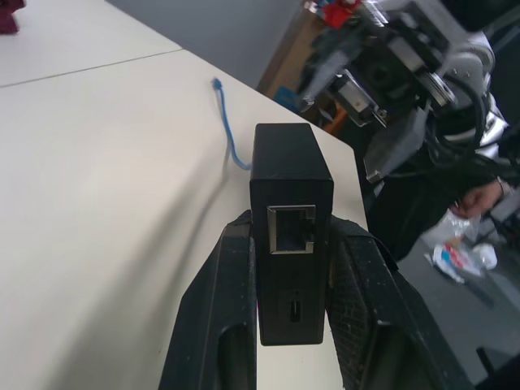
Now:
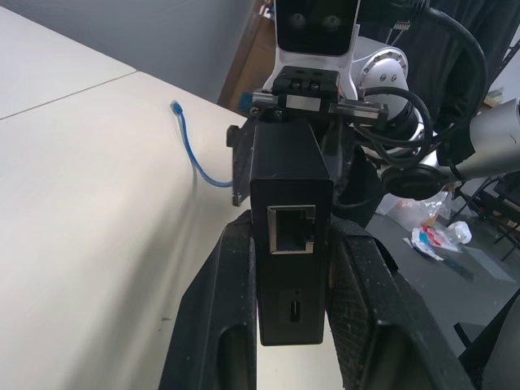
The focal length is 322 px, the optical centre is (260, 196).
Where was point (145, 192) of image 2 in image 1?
[179, 165]
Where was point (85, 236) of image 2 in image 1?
[117, 198]
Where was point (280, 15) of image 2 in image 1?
out of view
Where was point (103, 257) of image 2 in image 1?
[133, 221]
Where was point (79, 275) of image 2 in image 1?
[108, 234]
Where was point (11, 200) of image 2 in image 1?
[50, 152]
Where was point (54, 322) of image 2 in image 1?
[80, 278]
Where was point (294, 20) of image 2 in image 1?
out of view
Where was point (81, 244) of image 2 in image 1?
[113, 205]
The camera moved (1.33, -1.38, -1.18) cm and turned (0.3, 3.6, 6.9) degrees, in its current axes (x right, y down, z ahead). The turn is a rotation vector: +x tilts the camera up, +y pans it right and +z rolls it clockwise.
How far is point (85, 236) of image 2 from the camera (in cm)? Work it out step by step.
Same point in image 1: (117, 198)
Lens distortion: small
Corrected for the turn = (117, 198) rotated by (-0.3, -3.6, -6.9) degrees = (94, 219)
Shift in y = 219 − 236 = -17 px
Pixels from centre = 219 − 196 = 23 px
Depth = (focal length × move down − pixels from centre × move ahead) / shift = (322 × (-1.38) − 23 × (-1.18)) / (-17) = (-444.36 − (-27.14)) / (-17) = -417.22 / (-17) = 24.5 cm
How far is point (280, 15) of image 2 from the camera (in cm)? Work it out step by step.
Same point in image 1: out of view, so can't triangulate
Depth by eye ≈ 15.9 cm
